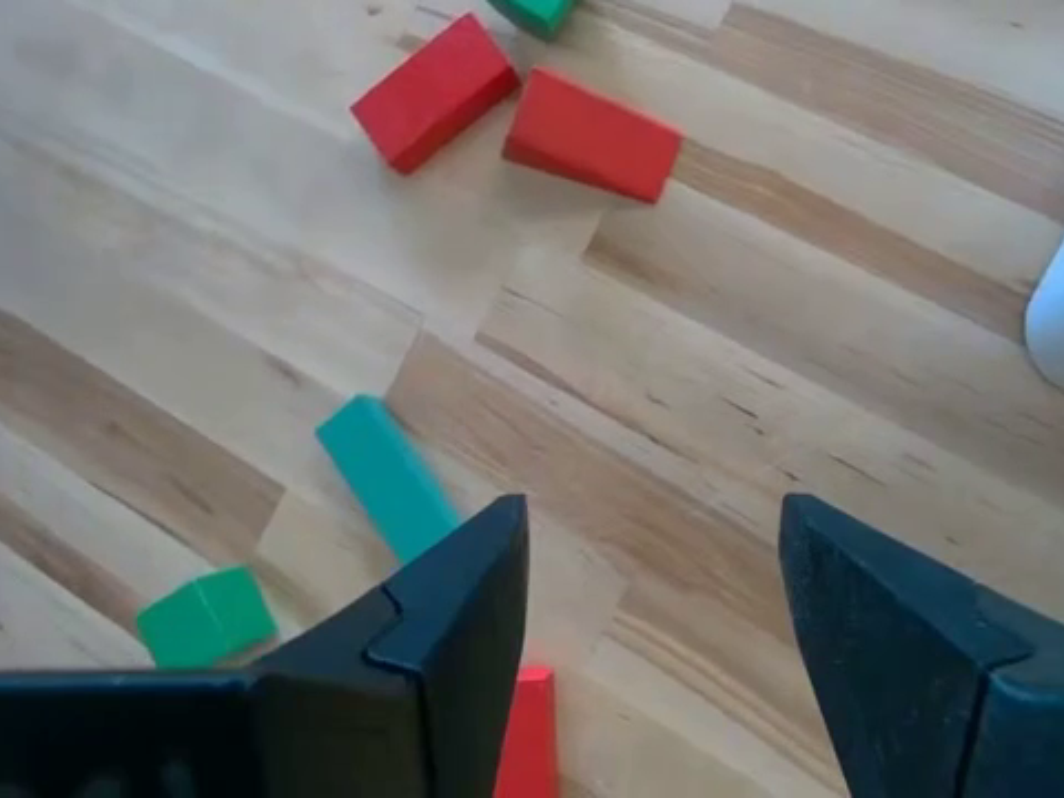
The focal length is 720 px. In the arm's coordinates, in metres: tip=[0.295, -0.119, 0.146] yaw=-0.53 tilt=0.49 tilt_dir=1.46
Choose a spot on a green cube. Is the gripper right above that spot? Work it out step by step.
Green cube: pixel (209, 621)
Where the gripper would land: (716, 488)
Offset right in the image: about -0.183 m
Offset up in the image: about -0.050 m
Image right, in the arm's axes = (cos(yaw), sin(yaw)) = (cos(-0.53), sin(-0.53)) = (0.863, -0.506)
Image up, in the arm's axes = (-sin(yaw), cos(yaw)) = (0.506, 0.863)
Move = offset right * image right + offset up * image up = -0.183 * (0.863, -0.506) + (-0.050) * (0.506, 0.863) = (-0.183, 0.049) m
Goal = tip + move = (0.295, -0.119) + (-0.183, 0.049) = (0.112, -0.070) m
Distance to move = sqrt((-0.183)^2 + 0.049^2) = 0.189 m
Lined up (within 0.02 m)? 0.189 >= 0.02, so no
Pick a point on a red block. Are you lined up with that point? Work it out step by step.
Red block: pixel (455, 78)
Where the gripper would land: (716, 488)
Offset right in the image: about -0.097 m
Offset up in the image: about 0.158 m
Image right, in the arm's axes = (cos(yaw), sin(yaw)) = (cos(-0.53), sin(-0.53)) = (0.863, -0.506)
Image up, in the arm's axes = (-sin(yaw), cos(yaw)) = (0.506, 0.863)
Move = offset right * image right + offset up * image up = -0.097 * (0.863, -0.506) + 0.158 * (0.506, 0.863) = (-0.004, 0.185) m
Goal = tip + move = (0.295, -0.119) + (-0.004, 0.185) = (0.291, 0.066) m
Distance to move = sqrt((-0.004)^2 + 0.185^2) = 0.185 m
Lined up (within 0.02 m)? 0.185 >= 0.02, so no
